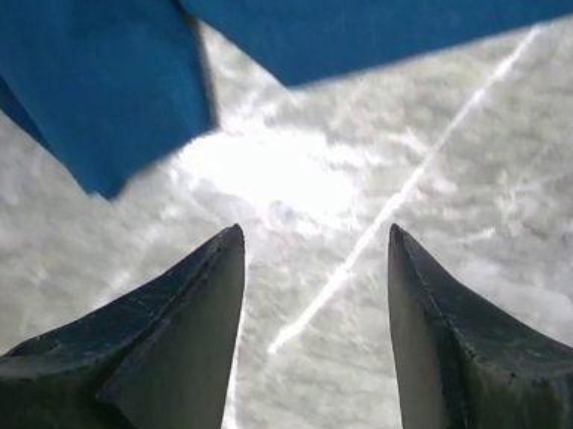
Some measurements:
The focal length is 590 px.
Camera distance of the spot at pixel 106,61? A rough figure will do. 253 mm.
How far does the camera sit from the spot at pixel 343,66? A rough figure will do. 236 mm.
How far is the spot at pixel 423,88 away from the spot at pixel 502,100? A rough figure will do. 31 mm.
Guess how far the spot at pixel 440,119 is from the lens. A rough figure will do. 231 mm.
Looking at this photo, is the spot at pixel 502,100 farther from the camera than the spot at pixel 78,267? No.
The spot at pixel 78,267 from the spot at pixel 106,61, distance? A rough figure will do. 111 mm.
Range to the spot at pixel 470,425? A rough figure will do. 58 mm.
